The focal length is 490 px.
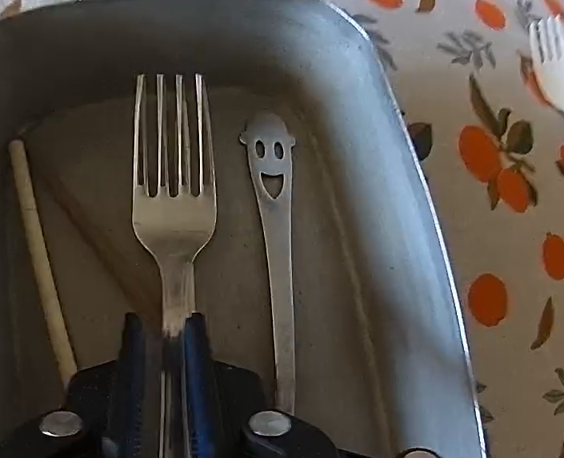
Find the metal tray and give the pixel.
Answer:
(423,175)

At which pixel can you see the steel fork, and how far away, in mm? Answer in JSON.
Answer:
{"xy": [173, 215], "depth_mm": 146}

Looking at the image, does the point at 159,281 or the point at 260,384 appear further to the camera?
the point at 159,281

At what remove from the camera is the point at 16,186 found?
0.145 m

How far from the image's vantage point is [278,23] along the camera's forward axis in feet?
0.476

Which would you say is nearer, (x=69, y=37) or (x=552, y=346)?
(x=69, y=37)

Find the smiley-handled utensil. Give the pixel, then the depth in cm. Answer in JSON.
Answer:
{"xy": [273, 215], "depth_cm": 16.7}

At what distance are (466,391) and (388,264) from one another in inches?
1.95

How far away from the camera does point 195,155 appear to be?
0.507 feet

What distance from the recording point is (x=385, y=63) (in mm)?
206

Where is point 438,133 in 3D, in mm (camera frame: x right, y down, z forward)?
(68, -39, 201)

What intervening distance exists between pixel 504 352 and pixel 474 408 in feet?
0.262

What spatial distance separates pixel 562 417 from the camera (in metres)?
0.176

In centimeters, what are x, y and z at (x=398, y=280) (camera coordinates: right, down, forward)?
(3.5, 1.5, 14.4)

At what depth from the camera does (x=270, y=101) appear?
0.591ft

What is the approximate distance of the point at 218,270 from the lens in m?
0.157

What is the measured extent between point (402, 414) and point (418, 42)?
0.531 ft

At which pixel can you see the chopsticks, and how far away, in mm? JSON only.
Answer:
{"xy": [39, 247], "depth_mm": 142}

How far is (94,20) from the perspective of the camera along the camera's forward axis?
125 mm

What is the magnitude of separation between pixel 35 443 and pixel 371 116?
0.121m

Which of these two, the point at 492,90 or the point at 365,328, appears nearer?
the point at 365,328
